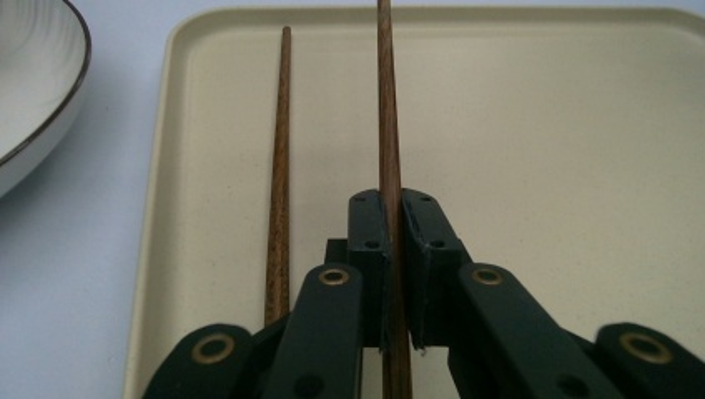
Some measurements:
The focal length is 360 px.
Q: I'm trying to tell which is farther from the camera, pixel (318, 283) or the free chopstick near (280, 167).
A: free chopstick near (280, 167)
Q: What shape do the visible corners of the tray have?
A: The visible corners of the tray are rounded.
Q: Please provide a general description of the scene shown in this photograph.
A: A black gripper is positioned over a cream-coloured tray with a wooden chopstick between its jaws. A second wooden chopstick lies on the tray to the left. Part of a white dish with a dark rim is visible at the upper left, on a pale surface.
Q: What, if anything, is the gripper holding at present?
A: The gripper is holding a brown wooden chopstick between its jaws.
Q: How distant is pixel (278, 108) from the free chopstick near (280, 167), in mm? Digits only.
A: 37
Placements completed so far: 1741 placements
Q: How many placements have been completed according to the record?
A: 1741 placements
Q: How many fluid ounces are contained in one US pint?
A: 16 US fluid ounces
